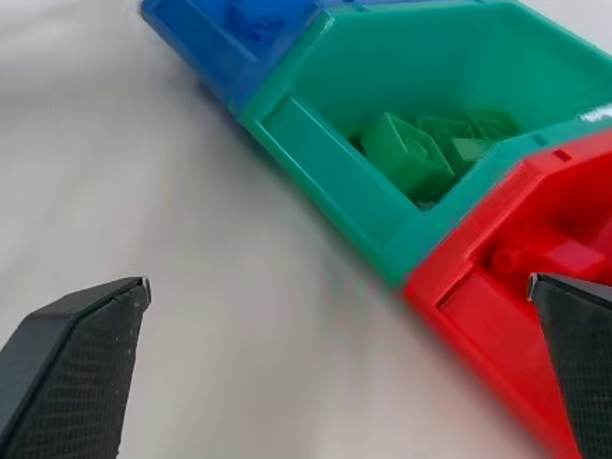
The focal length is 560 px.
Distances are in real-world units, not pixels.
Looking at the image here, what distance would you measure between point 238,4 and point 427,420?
10.49 inches

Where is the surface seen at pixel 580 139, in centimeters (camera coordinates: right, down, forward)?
(10.8, -3.6, 21.8)

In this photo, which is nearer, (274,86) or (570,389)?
(570,389)

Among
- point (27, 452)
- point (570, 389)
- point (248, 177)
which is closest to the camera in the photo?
point (27, 452)

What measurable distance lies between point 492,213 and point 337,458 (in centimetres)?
9.9

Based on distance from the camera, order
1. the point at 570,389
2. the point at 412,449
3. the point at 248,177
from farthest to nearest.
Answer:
1. the point at 248,177
2. the point at 412,449
3. the point at 570,389

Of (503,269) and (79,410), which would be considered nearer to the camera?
(79,410)

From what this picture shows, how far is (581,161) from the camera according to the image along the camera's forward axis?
0.206 metres

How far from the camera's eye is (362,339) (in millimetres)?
219

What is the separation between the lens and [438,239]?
20.5 centimetres

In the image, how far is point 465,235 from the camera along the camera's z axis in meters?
0.194

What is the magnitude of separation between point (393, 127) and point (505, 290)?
10.0 centimetres

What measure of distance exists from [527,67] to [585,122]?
99 mm

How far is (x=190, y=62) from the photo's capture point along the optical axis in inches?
11.52

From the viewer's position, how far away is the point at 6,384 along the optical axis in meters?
0.063

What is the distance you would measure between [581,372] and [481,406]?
0.428 feet

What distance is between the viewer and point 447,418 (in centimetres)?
19.9

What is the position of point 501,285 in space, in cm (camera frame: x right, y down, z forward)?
(7.0, 2.0, 19.8)

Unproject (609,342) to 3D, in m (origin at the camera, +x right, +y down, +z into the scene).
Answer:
(0.042, 0.016, 0.076)

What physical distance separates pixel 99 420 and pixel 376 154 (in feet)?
0.679

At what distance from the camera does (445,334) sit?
0.200 m

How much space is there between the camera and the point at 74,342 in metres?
0.071

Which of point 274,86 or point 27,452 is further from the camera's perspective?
point 274,86
